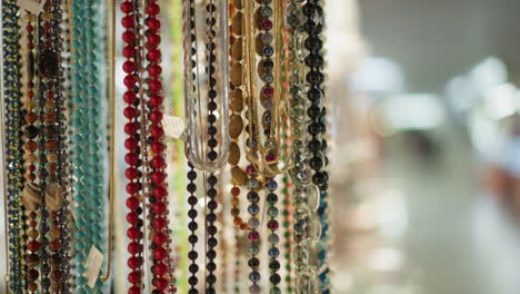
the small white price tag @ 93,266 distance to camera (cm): 55.3
